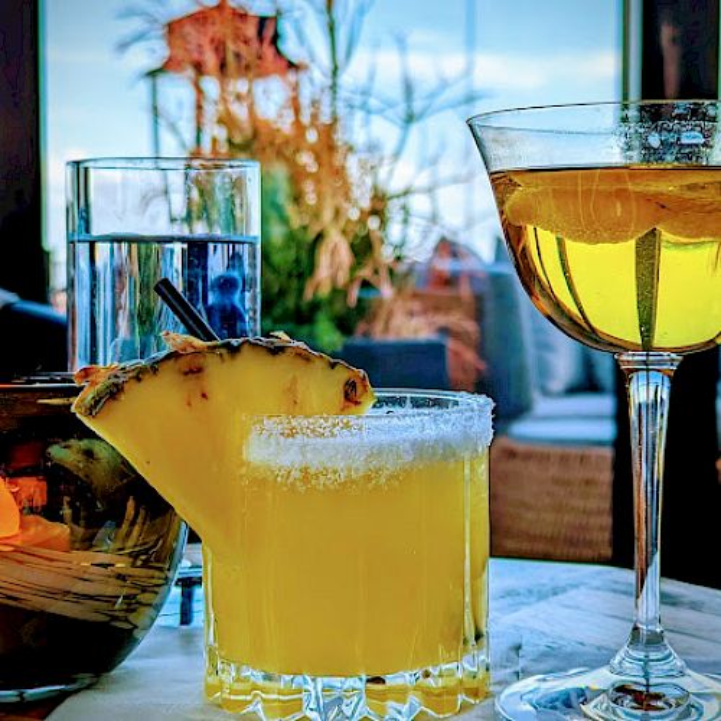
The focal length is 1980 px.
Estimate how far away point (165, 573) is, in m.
0.601
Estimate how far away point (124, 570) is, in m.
0.586
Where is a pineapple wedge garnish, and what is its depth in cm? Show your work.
Position in the image: (211, 414)
Edge pixels: (101, 437), (364, 374)
Size in the image = sqrt((364 - 101)**2 + (437 - 374)**2) = 270 px
Actual size ~ 7.6 cm
Depth = focal length * actual size / size in the image = 1980 * 7.6 / 270 = 55.7 cm
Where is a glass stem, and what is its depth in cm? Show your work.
Position in the image: (646, 511)
Edge pixels: (646, 678), (649, 355)
Size in the image = sqrt((649 - 646)**2 + (678 - 355)**2) = 323 px
Actual size ~ 9.7 cm
Depth = focal length * actual size / size in the image = 1980 * 9.7 / 323 = 59.5 cm
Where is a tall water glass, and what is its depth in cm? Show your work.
Position in the image: (159, 245)
Edge pixels: (69, 326), (258, 167)
Size in the image = sqrt((258 - 69)**2 + (326 - 167)**2) = 247 px
Actual size ~ 8.9 cm
Depth = focal length * actual size / size in the image = 1980 * 8.9 / 247 = 71.3 cm
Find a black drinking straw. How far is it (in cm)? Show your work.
Position in the image: (183, 310)
Edge pixels: (157, 281), (211, 339)
Size in the image = sqrt((211 - 157)**2 + (339 - 281)**2) = 79 px
Actual size ~ 2.5 cm
Depth = focal length * actual size / size in the image = 1980 * 2.5 / 79 = 62.7 cm
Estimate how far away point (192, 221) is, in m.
0.715
